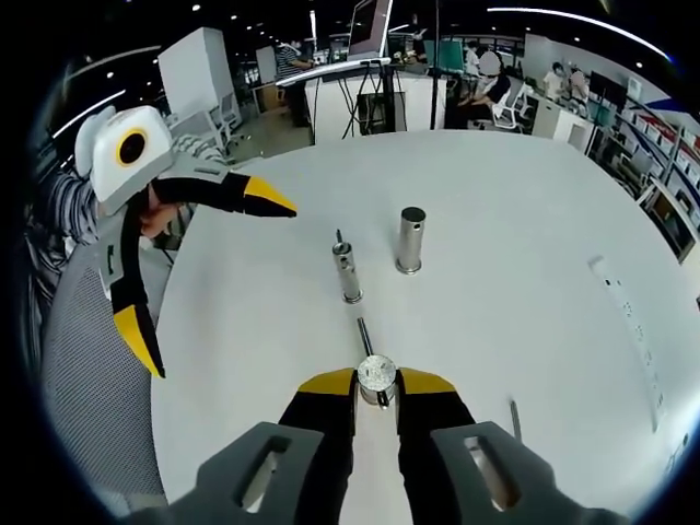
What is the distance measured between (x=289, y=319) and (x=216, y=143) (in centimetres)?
234.5

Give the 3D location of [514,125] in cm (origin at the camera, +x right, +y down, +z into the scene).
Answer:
(147.9, -139.9, 159.3)

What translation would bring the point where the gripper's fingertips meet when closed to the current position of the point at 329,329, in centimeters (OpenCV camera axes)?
(-3.3, -0.9, 6.4)

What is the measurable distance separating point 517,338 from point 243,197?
260 millimetres

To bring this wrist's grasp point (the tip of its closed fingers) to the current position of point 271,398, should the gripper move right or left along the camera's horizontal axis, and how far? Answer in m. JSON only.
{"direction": "left", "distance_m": 0.078}

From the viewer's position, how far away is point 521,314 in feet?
0.589

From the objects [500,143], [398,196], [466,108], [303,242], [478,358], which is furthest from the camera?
[466,108]

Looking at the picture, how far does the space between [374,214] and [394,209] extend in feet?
0.087

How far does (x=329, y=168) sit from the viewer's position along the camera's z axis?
1.191ft

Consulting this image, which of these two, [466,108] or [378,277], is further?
[466,108]

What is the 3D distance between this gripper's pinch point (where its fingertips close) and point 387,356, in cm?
5.0

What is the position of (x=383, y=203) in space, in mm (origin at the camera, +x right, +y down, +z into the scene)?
(25, -82, 290)

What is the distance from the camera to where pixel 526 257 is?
0.220m

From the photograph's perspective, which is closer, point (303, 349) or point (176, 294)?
point (303, 349)

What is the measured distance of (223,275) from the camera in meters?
0.237

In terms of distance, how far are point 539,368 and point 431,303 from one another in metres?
0.122

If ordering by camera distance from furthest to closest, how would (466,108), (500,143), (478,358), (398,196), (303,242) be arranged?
(466,108) > (500,143) > (398,196) > (303,242) > (478,358)

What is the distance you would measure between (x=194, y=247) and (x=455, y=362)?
1.176 ft

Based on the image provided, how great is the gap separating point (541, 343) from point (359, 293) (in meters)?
0.181

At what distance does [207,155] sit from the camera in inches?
25.78

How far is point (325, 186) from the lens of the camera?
328 millimetres

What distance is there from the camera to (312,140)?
2308 mm

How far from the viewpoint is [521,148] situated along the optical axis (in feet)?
1.390

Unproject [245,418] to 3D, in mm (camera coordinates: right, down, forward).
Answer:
(-97, 124, 141)

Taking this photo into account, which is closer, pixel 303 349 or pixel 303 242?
pixel 303 349

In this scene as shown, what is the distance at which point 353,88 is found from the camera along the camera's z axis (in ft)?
4.620

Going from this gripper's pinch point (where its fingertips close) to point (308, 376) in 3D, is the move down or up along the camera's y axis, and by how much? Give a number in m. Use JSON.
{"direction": "down", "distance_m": 0.025}
